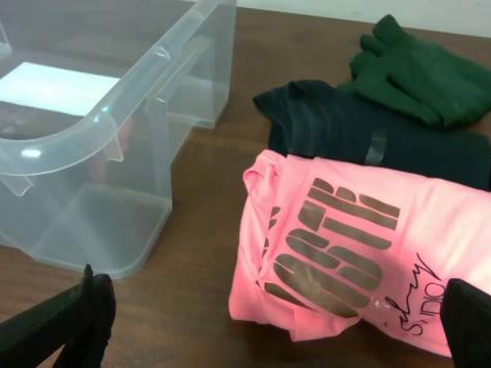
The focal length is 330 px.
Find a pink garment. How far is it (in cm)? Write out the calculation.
Position in the image: (360, 234)
Edges: (371, 322), (389, 169)
Size in the image = sqrt((389 - 371)^2 + (322 - 169)^2) = 154 px
True size ≈ 10.5 cm
Depth = focal length * true size / size in the image = 330 * 10.5 / 154 = 22.5 cm
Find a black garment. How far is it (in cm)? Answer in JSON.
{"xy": [328, 126], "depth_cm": 29.1}
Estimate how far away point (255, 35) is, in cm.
48.5
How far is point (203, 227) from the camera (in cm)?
26.0
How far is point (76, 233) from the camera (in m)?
0.18
